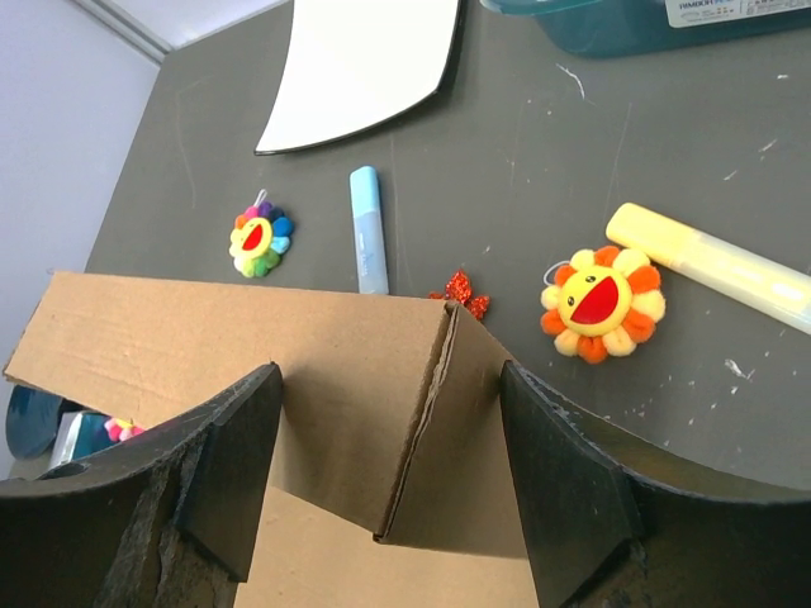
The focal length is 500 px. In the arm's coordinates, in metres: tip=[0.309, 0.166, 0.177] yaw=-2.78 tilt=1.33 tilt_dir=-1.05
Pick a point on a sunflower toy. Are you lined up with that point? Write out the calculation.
Sunflower toy: pixel (603, 303)
Going straight down, the gripper lands at: (393, 375)
Gap right in the image: about 0.040 m
Gap up in the image: about 0.067 m
Image right, in the arm's axes = (cos(yaw), sin(yaw)) = (cos(-2.78), sin(-2.78)) = (-0.935, -0.354)
Image up, in the arm's axes = (-sin(yaw), cos(yaw)) = (0.354, -0.935)
Move = gap right * image right + gap up * image up = 0.040 * (-0.935, -0.354) + 0.067 * (0.354, -0.935) = (-0.014, -0.077) m
Goal = tip + move = (0.309, 0.166) + (-0.014, -0.077) = (0.295, 0.089) m
Length of the move = sqrt((-0.014)^2 + (-0.077)^2) = 0.078 m
Lined up (within 0.02 m)? 0.078 >= 0.02, so no
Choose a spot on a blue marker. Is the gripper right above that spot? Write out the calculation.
Blue marker: pixel (364, 190)
Going straight down, the gripper lands at: (393, 375)
Gap right in the image: about -0.124 m
Gap up in the image: about 0.204 m
Image right, in the arm's axes = (cos(yaw), sin(yaw)) = (cos(-2.78), sin(-2.78)) = (-0.935, -0.354)
Image up, in the arm's axes = (-sin(yaw), cos(yaw)) = (0.354, -0.935)
Move = gap right * image right + gap up * image up = -0.124 * (-0.935, -0.354) + 0.204 * (0.354, -0.935) = (0.188, -0.147) m
Goal = tip + move = (0.309, 0.166) + (0.188, -0.147) = (0.497, 0.019) m
Length of the move = sqrt(0.188^2 + (-0.147)^2) = 0.239 m
Lined up (within 0.02 m)? 0.239 >= 0.02, so no
